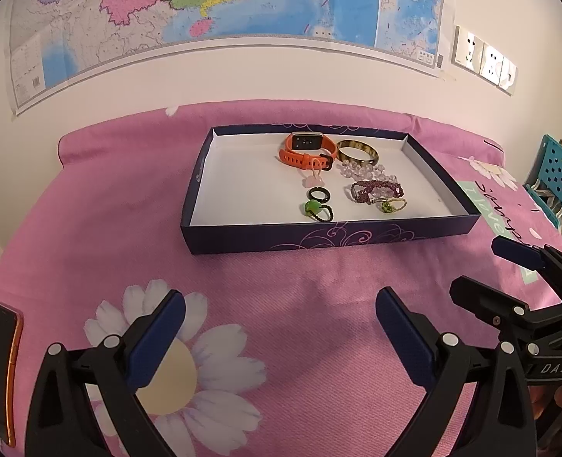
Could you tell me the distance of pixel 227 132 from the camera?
0.292m

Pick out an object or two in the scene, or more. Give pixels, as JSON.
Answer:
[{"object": "orange watch", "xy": [306, 150]}, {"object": "purple bead bracelet", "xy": [374, 189]}, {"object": "green-stone gold ring", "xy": [389, 205]}, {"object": "mottled bangle", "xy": [356, 152]}, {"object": "green bead ring", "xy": [314, 209]}, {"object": "teal perforated basket", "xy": [555, 177]}]

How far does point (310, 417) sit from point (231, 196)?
0.660 ft

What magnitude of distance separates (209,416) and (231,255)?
12.2 centimetres

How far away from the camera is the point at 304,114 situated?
13.71 inches

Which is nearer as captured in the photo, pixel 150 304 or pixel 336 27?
pixel 150 304

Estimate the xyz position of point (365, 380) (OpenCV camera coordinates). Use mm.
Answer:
(53, 96, 120)

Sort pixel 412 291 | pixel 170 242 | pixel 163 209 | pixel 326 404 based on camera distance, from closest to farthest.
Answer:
1. pixel 326 404
2. pixel 412 291
3. pixel 170 242
4. pixel 163 209

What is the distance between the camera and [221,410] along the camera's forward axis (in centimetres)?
10.5

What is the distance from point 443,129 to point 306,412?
0.520 meters

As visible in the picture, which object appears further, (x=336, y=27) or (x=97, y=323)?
(x=336, y=27)

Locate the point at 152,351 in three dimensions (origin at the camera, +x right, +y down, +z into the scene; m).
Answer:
(-0.048, 0.047, 0.071)

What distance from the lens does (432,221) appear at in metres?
0.186

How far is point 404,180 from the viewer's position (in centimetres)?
27.1

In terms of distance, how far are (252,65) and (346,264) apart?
0.321m

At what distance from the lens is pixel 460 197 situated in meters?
0.222

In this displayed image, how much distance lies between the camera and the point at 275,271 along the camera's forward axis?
0.178 meters

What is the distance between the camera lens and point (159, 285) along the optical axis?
0.160m
